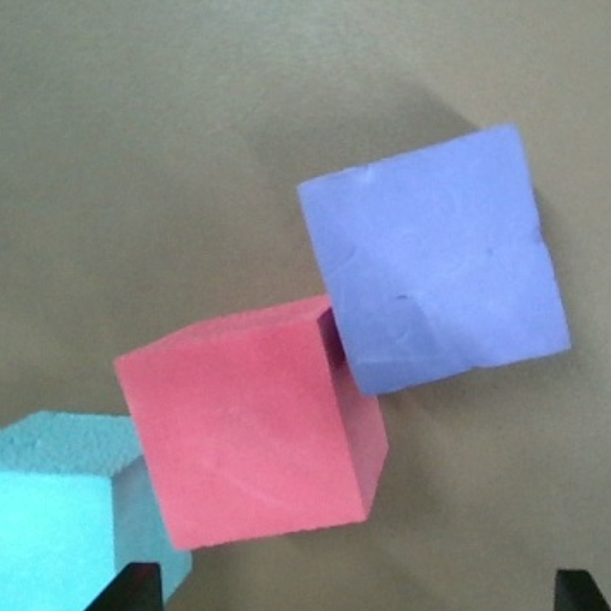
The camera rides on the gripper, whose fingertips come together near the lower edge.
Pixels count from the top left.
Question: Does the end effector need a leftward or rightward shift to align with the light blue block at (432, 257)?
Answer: Right.

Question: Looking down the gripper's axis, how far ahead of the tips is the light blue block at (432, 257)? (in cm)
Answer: 1.7 cm.

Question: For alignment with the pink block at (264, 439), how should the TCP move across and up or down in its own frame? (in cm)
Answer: Left: 2.8 cm, up: 3.6 cm.

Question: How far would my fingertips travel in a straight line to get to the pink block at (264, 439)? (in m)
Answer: 0.051 m.

